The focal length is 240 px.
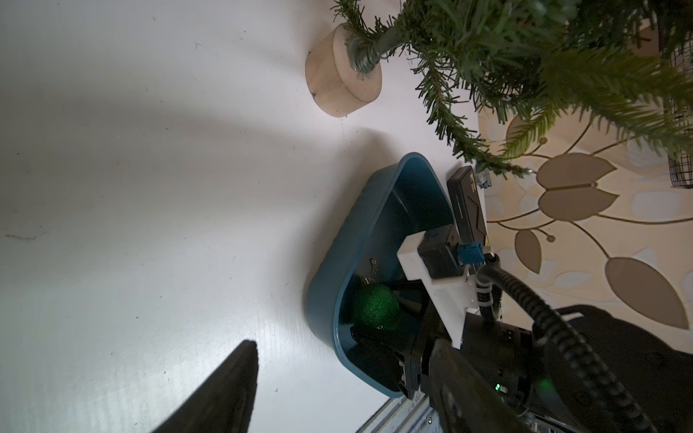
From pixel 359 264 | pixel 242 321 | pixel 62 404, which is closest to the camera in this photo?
pixel 62 404

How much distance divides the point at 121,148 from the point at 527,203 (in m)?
0.795

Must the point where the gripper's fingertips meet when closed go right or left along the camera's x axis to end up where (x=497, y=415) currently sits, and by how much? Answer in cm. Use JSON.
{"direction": "right", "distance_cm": 3.8}

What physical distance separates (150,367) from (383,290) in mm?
214

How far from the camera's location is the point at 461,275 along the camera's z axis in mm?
209

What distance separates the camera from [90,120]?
15.4 cm

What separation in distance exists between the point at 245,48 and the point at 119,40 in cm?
9.2

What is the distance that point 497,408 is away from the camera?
0.062 meters

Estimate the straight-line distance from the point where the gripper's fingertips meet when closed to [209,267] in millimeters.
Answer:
149

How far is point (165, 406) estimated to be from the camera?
172 millimetres

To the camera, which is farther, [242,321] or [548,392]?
[242,321]

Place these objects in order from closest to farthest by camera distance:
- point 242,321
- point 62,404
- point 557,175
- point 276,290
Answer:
point 62,404 < point 242,321 < point 276,290 < point 557,175

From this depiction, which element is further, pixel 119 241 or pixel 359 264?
pixel 359 264

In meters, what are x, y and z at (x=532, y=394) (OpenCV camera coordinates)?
(0.147, 0.132, 0.190)

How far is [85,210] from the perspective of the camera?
151 mm

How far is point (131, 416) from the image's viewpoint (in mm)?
160

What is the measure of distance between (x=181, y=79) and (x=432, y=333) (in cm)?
29.0

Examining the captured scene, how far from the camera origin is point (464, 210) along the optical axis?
499 millimetres

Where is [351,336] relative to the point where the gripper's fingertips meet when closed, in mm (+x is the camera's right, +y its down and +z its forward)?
(6, 81, 186)

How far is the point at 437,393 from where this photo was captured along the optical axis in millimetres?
88

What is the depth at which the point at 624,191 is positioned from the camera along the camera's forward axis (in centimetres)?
51.8

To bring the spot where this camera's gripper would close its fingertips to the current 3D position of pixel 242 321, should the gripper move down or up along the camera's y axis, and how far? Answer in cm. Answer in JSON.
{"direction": "down", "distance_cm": 3.6}

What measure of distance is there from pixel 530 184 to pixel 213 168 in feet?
2.421

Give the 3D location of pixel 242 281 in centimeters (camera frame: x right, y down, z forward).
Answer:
(-9.1, 5.4, 21.2)

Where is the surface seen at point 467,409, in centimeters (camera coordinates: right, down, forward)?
(3.4, 5.1, 6.8)

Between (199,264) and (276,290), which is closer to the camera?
(199,264)

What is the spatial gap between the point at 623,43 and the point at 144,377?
0.347 metres
